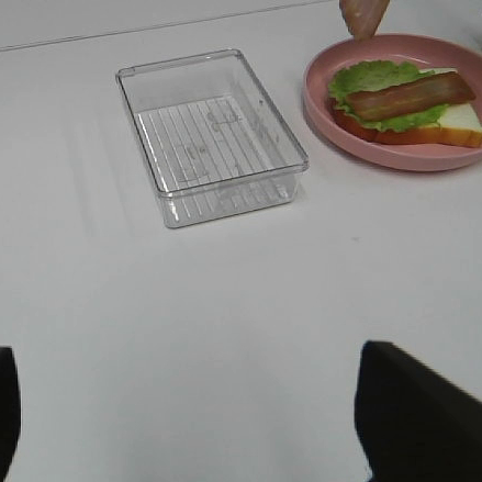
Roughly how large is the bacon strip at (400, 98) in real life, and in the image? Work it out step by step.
Real span ~ 11.8 cm
Endpoints: (352, 109), (466, 85)
Span in the image = sqrt((466 - 352)**2 + (109 - 85)**2) = 116 px
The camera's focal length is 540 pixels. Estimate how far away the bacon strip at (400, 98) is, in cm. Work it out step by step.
Distance = focal length * real span / span in the image = 540 * 11.8 / 116 = 54.9 cm
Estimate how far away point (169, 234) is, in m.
0.469
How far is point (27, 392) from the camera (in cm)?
37.7
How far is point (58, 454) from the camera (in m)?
0.350
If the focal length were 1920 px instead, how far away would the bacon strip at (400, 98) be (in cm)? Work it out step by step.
Distance = focal length * real span / span in the image = 1920 * 11.8 / 116 = 195.3 cm
